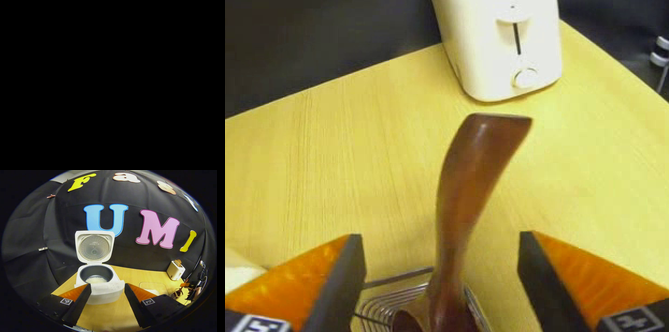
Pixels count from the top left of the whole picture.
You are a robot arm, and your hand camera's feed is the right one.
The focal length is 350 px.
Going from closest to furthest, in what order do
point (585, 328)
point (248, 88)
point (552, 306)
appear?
point (585, 328) < point (552, 306) < point (248, 88)

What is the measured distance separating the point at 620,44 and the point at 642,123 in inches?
11.80

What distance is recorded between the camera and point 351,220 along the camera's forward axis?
34.0 centimetres

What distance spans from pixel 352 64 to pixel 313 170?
0.219 meters

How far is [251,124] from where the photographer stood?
48.5 centimetres

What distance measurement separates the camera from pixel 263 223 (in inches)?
14.11

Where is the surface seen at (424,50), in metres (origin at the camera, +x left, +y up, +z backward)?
(0.035, 0.207, -0.524)

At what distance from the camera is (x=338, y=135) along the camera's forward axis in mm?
431

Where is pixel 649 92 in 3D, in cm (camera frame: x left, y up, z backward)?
(-24.1, 8.5, -35.2)

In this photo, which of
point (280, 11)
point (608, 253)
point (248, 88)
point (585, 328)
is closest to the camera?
point (585, 328)

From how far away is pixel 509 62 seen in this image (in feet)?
1.137

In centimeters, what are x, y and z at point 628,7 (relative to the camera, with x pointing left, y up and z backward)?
(-31.3, 28.2, -46.5)

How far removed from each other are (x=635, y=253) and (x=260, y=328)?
0.888 ft

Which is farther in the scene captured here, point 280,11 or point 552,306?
point 280,11

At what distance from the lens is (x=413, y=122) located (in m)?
0.417

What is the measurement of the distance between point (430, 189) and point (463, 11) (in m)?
0.202

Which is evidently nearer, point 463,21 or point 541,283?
point 541,283

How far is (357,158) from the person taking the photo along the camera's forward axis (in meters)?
0.397

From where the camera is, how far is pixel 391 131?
415 millimetres

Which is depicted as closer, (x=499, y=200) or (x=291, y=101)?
(x=499, y=200)

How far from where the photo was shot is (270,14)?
37.1 cm

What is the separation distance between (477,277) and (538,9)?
0.287 m

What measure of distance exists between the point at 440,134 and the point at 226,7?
0.331m
